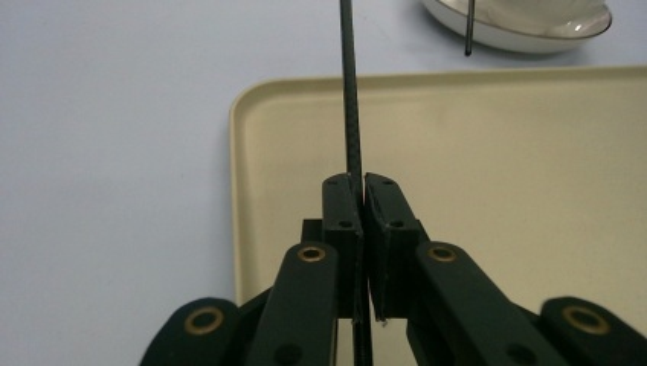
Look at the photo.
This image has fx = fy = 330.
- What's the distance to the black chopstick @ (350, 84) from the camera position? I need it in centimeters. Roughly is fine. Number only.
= 13
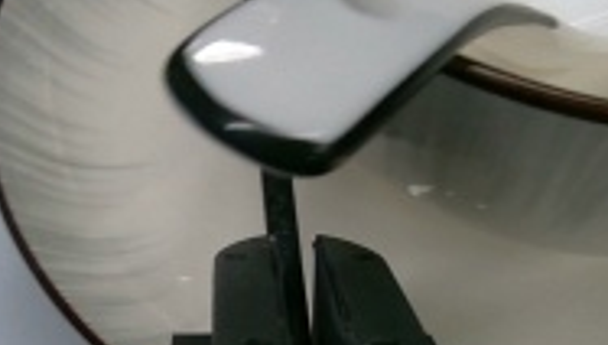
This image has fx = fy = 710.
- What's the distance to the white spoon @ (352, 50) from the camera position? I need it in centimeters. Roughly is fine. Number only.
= 6
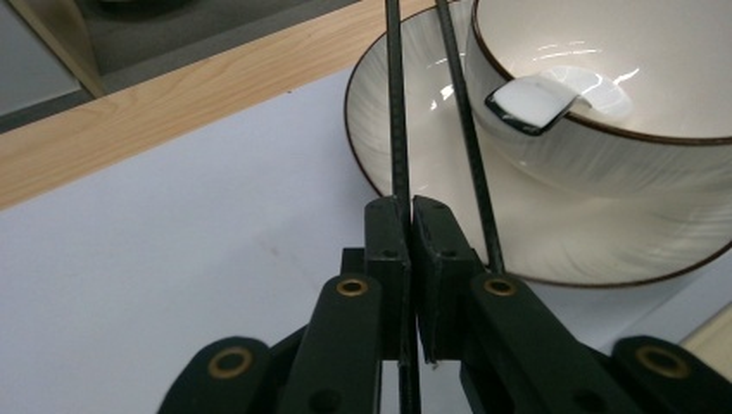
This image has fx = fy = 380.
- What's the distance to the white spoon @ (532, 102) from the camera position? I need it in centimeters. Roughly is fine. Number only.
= 9
